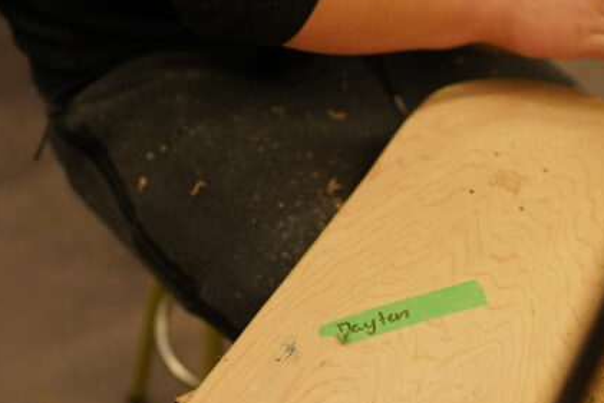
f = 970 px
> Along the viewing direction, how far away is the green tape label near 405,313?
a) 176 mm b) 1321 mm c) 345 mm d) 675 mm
d)
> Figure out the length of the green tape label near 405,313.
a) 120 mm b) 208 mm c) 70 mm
a)
